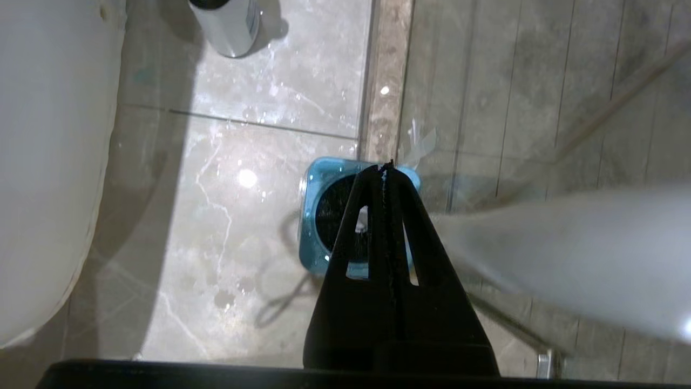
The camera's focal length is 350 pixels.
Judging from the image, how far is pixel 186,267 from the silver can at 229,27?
27.7 cm.
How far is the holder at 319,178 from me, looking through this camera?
27.9 cm.
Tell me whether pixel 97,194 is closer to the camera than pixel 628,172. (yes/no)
Yes.
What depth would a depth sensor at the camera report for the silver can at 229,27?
34.8 cm.
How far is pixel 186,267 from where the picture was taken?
41.7 cm.
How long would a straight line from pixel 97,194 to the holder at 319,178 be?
28.9 cm.
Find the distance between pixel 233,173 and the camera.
42.4 cm.
